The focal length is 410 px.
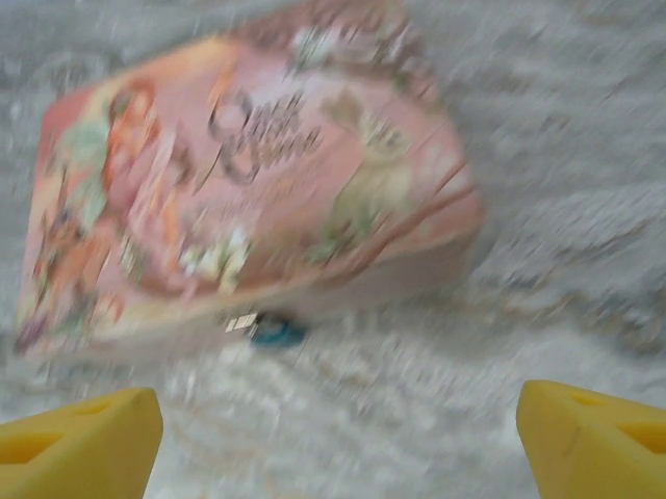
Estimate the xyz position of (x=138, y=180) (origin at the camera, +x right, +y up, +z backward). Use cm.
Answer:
(-11.1, 4.0, -22.9)

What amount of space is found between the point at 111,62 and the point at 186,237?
0.317 m

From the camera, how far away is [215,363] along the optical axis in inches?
10.66

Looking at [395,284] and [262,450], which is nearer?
[395,284]

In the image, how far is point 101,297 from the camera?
0.678 ft

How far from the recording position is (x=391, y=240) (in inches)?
6.99

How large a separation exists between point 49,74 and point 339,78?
39.1cm

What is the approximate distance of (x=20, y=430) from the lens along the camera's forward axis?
0.072 m

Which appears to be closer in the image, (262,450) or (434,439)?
(434,439)

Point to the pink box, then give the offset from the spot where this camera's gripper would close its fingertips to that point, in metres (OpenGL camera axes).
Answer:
(240, 187), offset (-0.049, 0.068, -0.116)

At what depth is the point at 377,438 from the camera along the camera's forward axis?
9.06 inches

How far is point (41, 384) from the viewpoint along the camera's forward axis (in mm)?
300

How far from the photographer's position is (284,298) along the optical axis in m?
0.192

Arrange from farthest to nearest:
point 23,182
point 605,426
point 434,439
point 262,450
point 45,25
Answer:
point 45,25 → point 23,182 → point 262,450 → point 434,439 → point 605,426

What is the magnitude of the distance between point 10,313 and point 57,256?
0.163m

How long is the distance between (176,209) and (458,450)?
0.654 ft

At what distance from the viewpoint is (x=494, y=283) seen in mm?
243

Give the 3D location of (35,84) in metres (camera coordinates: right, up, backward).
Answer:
(-0.322, 0.178, -0.433)
